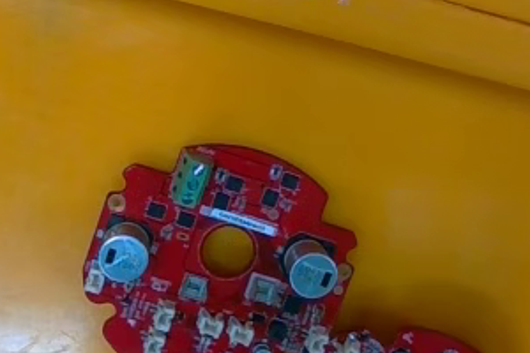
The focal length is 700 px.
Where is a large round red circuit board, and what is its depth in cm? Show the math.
Pixel: (165, 302)
Edges: (95, 228), (338, 309)
Apparent size = sqrt((338 - 95)^2 + (309 - 228)^2) = 256 px
Real size: about 9.2 cm
Depth = focal length * real size / apparent size = 700 * 9.2 / 256 = 25.2 cm
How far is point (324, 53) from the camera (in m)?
0.232
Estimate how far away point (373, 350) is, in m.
0.252
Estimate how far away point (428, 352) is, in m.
0.251
